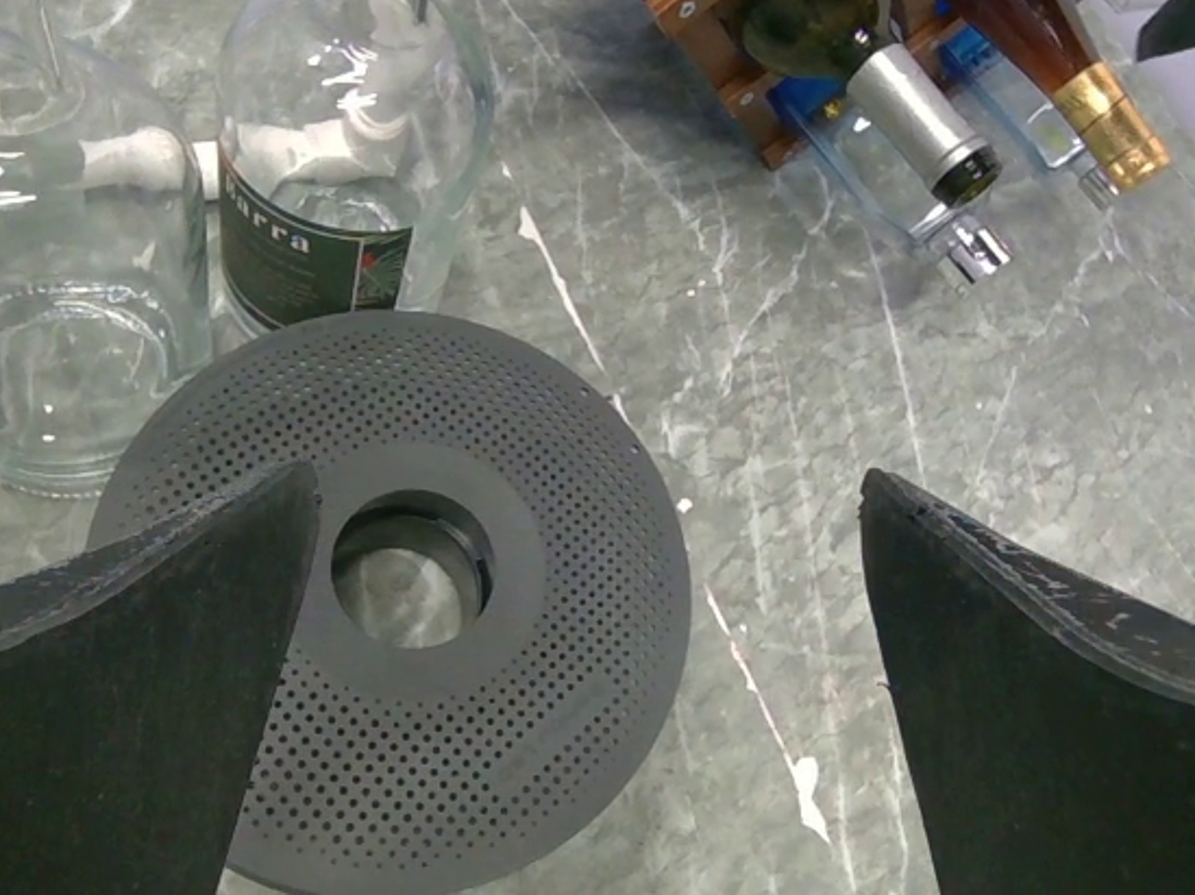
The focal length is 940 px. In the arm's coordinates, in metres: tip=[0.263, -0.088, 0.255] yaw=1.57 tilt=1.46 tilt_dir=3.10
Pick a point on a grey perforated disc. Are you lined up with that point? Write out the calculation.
Grey perforated disc: at (451, 752)
Going straight down, the gripper lands at: (419, 726)
Gap right in the picture: about 0.011 m
Gap up in the picture: about -0.007 m
Picture right, in the arm's axes = (cos(yaw), sin(yaw)) = (cos(1.57), sin(1.57)) = (0.001, 1.000)
Picture up, in the arm's axes = (-sin(yaw), cos(yaw)) = (-1.000, 0.001)
Move = gap right * picture right + gap up * picture up = 0.011 * (0.001, 1.000) + (-0.007) * (-1.000, 0.001) = (0.007, 0.011) m
New position = tip + move = (0.263, -0.088) + (0.007, 0.011) = (0.270, -0.077) m
Length of the move = sqrt(0.007^2 + 0.011^2) = 0.013 m
Lined up (within 0.02 m)? 0.013 < 0.02, so yes
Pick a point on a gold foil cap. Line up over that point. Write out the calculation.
Gold foil cap: at (1091, 101)
Going straight down, the gripper lands at: (419, 726)
Gap right in the picture: about 0.287 m
Gap up in the picture: about 0.309 m
Picture right, in the arm's axes = (cos(yaw), sin(yaw)) = (cos(1.57), sin(1.57)) = (0.001, 1.000)
Picture up, in the arm's axes = (-sin(yaw), cos(yaw)) = (-1.000, 0.001)
Move = gap right * picture right + gap up * picture up = 0.287 * (0.001, 1.000) + 0.309 * (-1.000, 0.001) = (-0.309, 0.287) m
New position = tip + move = (0.263, -0.088) + (-0.309, 0.287) = (-0.046, 0.199) m
Length of the move = sqrt((-0.309)^2 + 0.287^2) = 0.422 m
Already lined up (within 0.02 m)? 0.422 >= 0.02, so no
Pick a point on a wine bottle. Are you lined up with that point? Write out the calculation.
Wine bottle: at (808, 14)
Going straight down, the gripper lands at: (419, 726)
Gap right in the picture: about 0.111 m
Gap up in the picture: about 0.271 m
Picture right, in the arm's axes = (cos(yaw), sin(yaw)) = (cos(1.57), sin(1.57)) = (0.001, 1.000)
Picture up, in the arm's axes = (-sin(yaw), cos(yaw)) = (-1.000, 0.001)
Move = gap right * picture right + gap up * picture up = 0.111 * (0.001, 1.000) + 0.271 * (-1.000, 0.001) = (-0.271, 0.111) m
New position = tip + move = (0.263, -0.088) + (-0.271, 0.111) = (-0.008, 0.023) m
Length of the move = sqrt((-0.271)^2 + 0.111^2) = 0.293 m
Lined up (within 0.02 m)? 0.293 >= 0.02, so no
